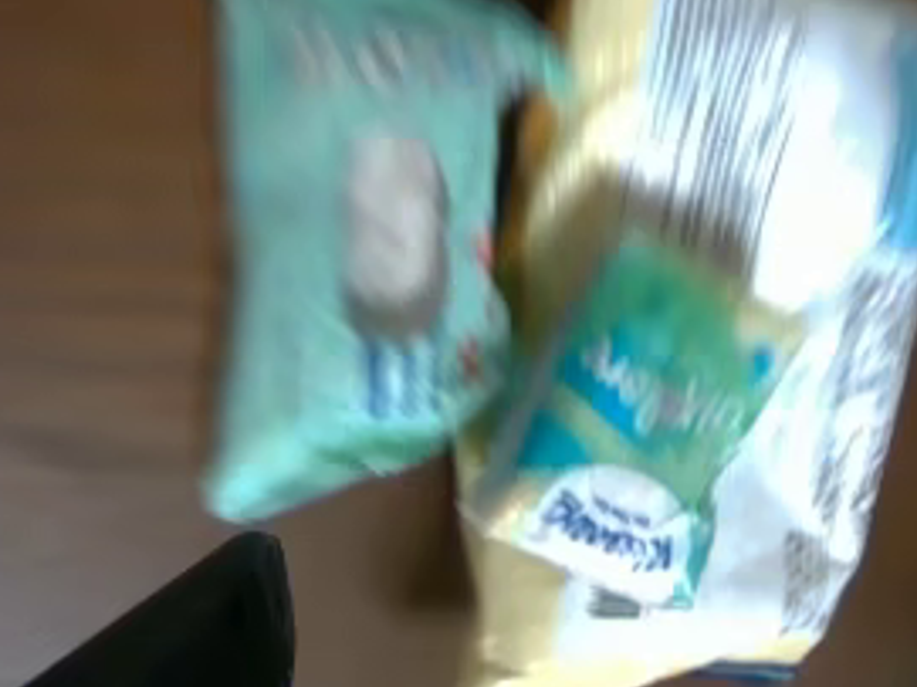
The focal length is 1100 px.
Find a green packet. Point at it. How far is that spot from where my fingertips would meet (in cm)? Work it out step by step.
Where the fingertips would meet: at (615, 598), depth ≈ 9.5 cm
Green packet: at (644, 390), depth ≈ 23.3 cm
Ahead = object depth − fingertip depth = 23.3 − 9.5 = 13.8 cm
Right of the fingertips ≈ 0.5 cm
Down from the fingertips ≈ 0.5 cm
Distance = √(ahead² + right² + down²) = √(13.8² + 0.5² + 0.5²) = 13.8 cm
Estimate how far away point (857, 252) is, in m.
0.274
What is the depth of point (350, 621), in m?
0.269
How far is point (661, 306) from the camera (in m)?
0.238
